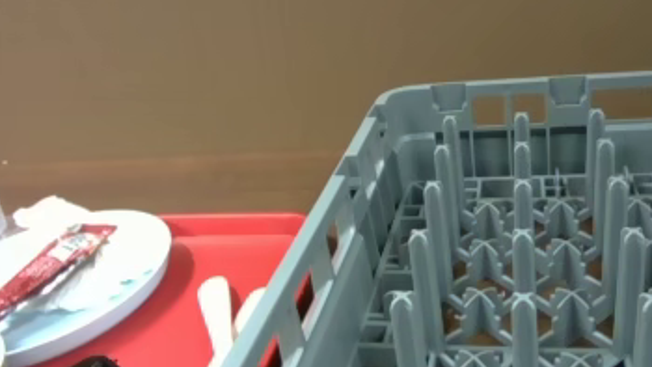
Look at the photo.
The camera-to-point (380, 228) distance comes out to 0.443 metres.
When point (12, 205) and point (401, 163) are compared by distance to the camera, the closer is point (401, 163).
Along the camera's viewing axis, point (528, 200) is 0.391 metres out.
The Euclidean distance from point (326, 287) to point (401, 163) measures 0.192 metres.
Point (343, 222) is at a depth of 0.373 metres.
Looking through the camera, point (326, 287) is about 0.333 metres away.
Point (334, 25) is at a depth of 0.604 metres.
